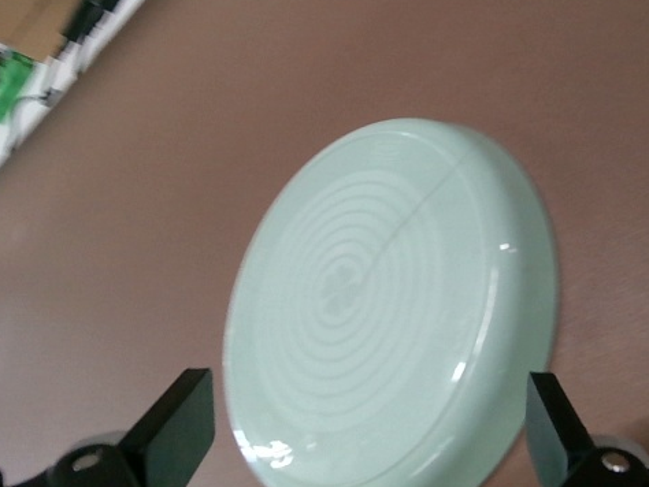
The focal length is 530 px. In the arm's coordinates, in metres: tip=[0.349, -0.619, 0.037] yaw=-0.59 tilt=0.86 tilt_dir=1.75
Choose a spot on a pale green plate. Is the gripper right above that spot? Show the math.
Pale green plate: pixel (395, 305)
Going straight down, the gripper lands at: (422, 389)
Gap right in the image ≈ -0.012 m
Gap up in the image ≈ 0.032 m
Image right, in the arm's axes = (cos(yaw), sin(yaw)) = (cos(-0.59), sin(-0.59)) = (0.831, -0.556)
Image up, in the arm's axes = (-sin(yaw), cos(yaw)) = (0.556, 0.831)
Move = gap right * image right + gap up * image up = -0.012 * (0.831, -0.556) + 0.032 * (0.556, 0.831) = (0.008, 0.033) m
Goal = tip + move = (0.349, -0.619) + (0.008, 0.033) = (0.357, -0.586) m
Length of the move = sqrt(0.008^2 + 0.033^2) = 0.034 m
Lined up (within 0.02 m)? 0.034 >= 0.02, so no
